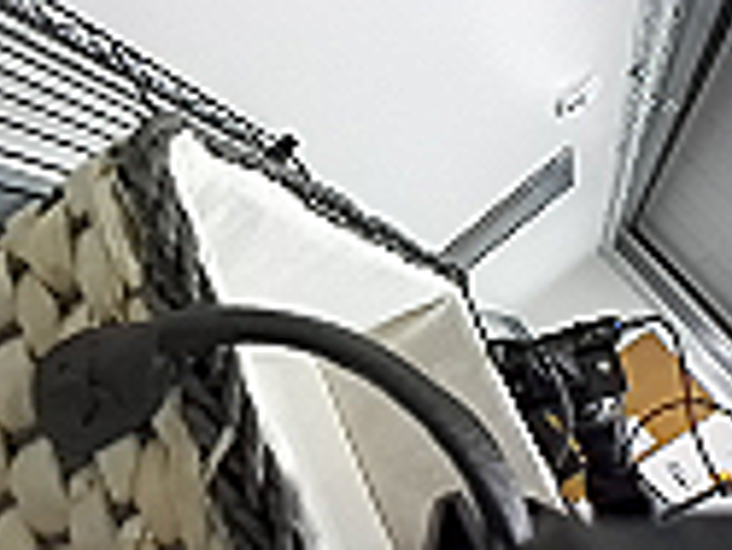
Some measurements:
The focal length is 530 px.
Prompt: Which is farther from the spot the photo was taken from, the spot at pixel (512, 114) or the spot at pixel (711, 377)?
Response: spot at pixel (711, 377)

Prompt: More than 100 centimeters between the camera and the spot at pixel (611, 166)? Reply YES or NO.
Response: YES

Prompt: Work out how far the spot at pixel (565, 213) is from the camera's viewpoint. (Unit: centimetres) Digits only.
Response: 245

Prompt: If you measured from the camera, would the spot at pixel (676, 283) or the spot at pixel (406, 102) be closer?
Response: spot at pixel (406, 102)

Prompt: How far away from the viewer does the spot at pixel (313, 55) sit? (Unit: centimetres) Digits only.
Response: 80

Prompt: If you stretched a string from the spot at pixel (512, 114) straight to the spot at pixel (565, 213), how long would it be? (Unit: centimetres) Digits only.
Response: 127

